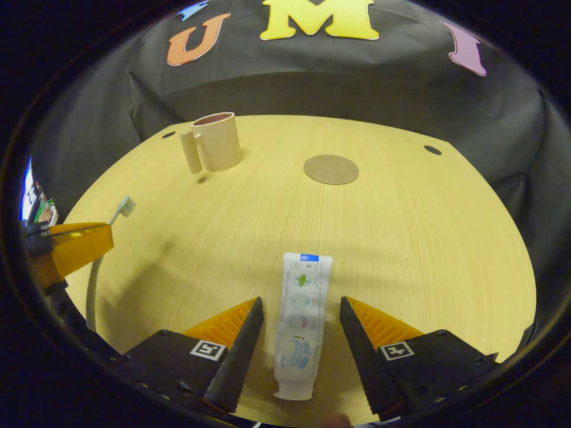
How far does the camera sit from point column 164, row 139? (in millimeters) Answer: 494 millimeters
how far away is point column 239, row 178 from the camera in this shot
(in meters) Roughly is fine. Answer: 0.28 meters
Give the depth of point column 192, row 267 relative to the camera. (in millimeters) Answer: 178 millimeters
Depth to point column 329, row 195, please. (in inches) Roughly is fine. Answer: 10 inches
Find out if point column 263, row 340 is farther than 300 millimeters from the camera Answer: no
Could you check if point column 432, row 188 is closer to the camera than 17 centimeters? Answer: no
